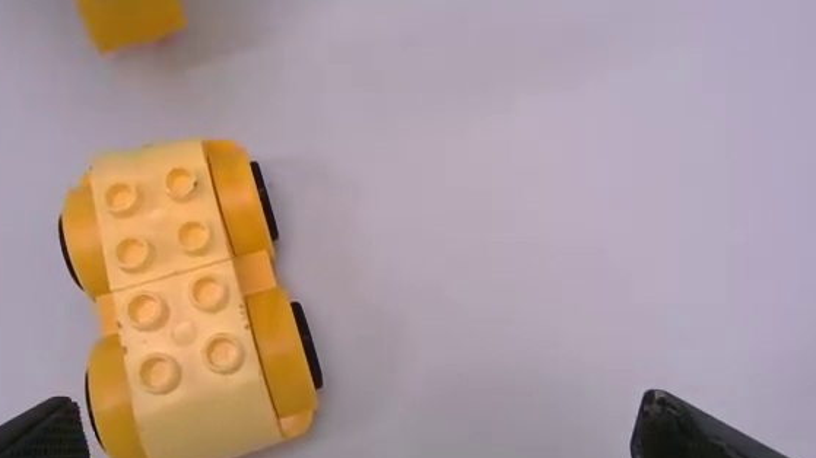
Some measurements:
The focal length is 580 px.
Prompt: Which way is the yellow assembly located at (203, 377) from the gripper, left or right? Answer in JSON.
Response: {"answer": "left"}

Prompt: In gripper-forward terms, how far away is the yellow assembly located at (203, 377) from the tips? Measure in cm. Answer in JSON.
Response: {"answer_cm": 3.9}

